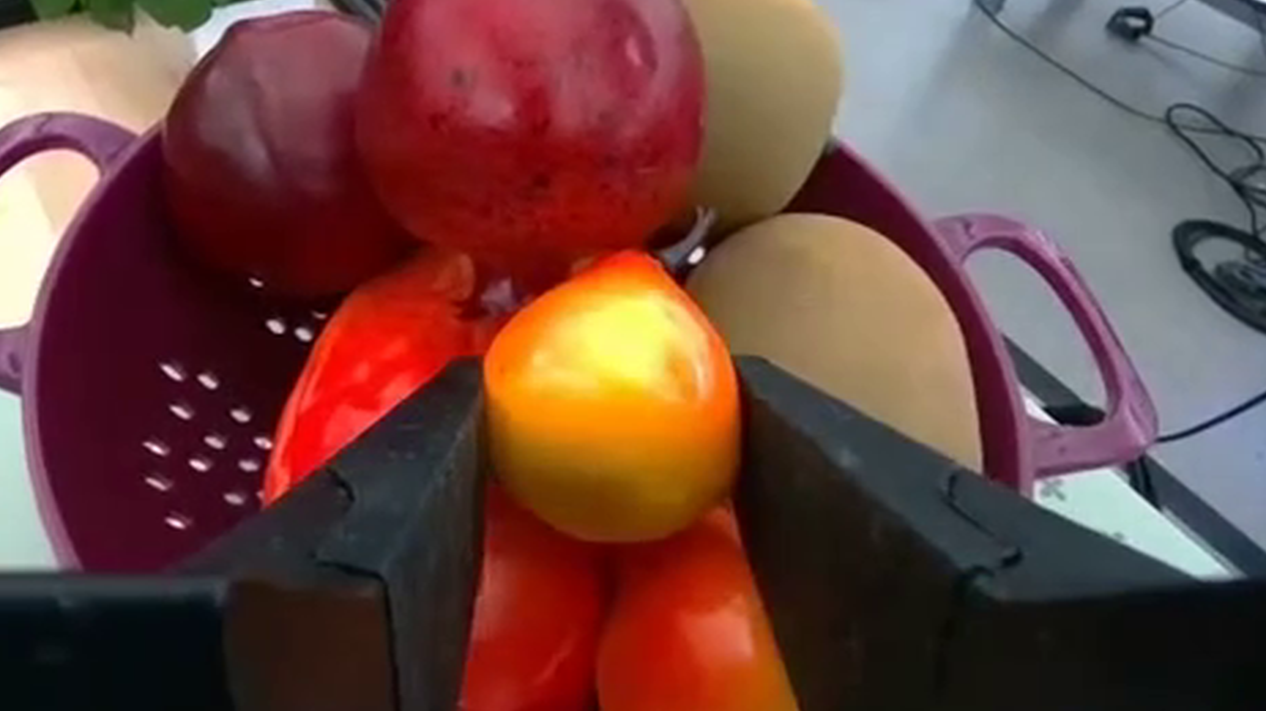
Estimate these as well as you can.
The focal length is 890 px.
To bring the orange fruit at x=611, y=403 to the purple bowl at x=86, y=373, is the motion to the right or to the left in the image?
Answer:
Left.
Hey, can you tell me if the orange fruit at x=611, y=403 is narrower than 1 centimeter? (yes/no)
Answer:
No.
